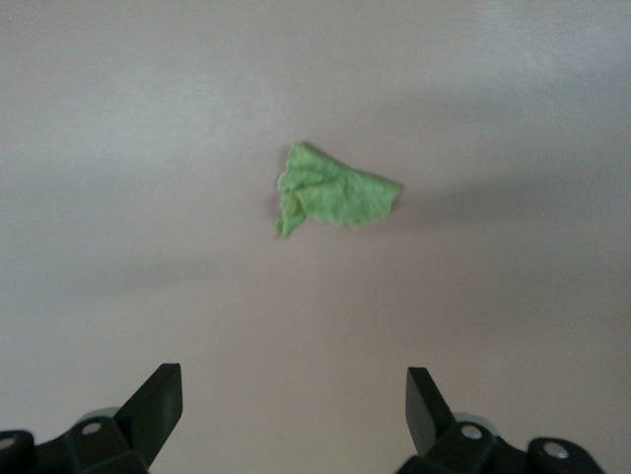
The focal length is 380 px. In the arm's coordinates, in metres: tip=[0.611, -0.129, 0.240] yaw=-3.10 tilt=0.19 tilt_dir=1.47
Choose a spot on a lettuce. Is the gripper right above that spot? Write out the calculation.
Lettuce: at (334, 192)
Where the gripper would land: (314, 235)
Offset right in the image ~ 0.022 m
Offset up in the image ~ 0.047 m
Image right, in the arm's axes = (cos(yaw), sin(yaw)) = (cos(-3.10), sin(-3.10)) = (-0.999, -0.042)
Image up, in the arm's axes = (-sin(yaw), cos(yaw)) = (0.042, -0.999)
Move = offset right * image right + offset up * image up = 0.022 * (-0.999, -0.042) + 0.047 * (0.042, -0.999) = (-0.020, -0.048) m
New position = tip + move = (0.611, -0.129) + (-0.020, -0.048) = (0.591, -0.177) m
Distance to move = sqrt((-0.020)**2 + (-0.048)**2) = 0.052 m
Lined up (within 0.02 m)? 0.052 >= 0.02, so no
